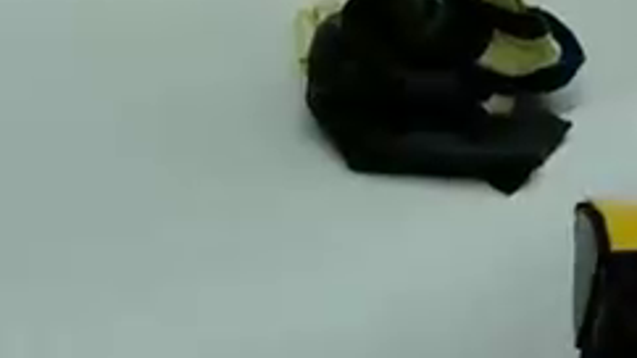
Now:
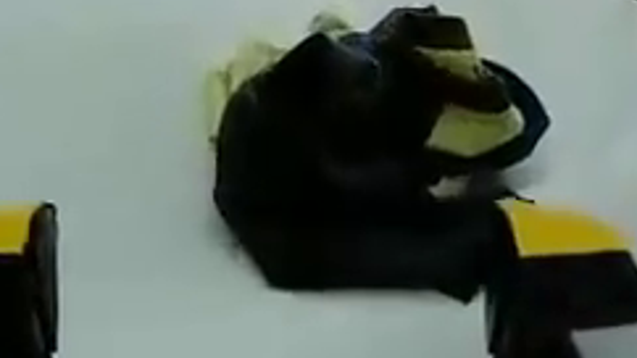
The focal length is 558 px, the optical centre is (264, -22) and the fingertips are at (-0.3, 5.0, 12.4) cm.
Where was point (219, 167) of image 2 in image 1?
[310, 79]
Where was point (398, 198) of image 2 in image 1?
[456, 106]
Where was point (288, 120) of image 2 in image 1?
[365, 41]
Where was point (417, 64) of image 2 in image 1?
out of view
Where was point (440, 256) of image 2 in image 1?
[491, 158]
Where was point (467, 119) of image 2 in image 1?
[512, 45]
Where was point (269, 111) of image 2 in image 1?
[351, 32]
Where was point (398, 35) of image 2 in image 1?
out of view
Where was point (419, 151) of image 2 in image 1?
[472, 67]
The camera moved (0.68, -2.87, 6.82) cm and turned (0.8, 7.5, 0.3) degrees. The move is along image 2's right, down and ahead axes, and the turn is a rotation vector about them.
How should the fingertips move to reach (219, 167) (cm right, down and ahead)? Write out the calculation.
Match in image 1: (310, 79)
Lens distortion: too large to triangulate
Depth ≈ 26.5 cm
Right of the camera ≈ -2.2 cm
Down from the camera ≈ 9.4 cm
From the fingertips = (right, down, depth) − fingertips = (-2.2, 9.4, 26.5) − (-0.3, 5.0, 12.4) = (-1.9, 4.4, 14.1) cm
Is that point where the fingertips would close? no
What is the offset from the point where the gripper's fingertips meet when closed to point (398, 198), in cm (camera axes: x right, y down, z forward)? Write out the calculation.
Match in image 1: (456, 106)
Lens distortion: too large to triangulate
Depth ≈ 25.5 cm
Right of the camera ≈ 6.6 cm
Down from the camera ≈ 10.9 cm
From the fingertips = (right, down, depth) − fingertips = (6.6, 10.9, 25.5) − (-0.3, 5.0, 12.4) = (6.9, 5.9, 13.1) cm
Is that point where the fingertips would close? no
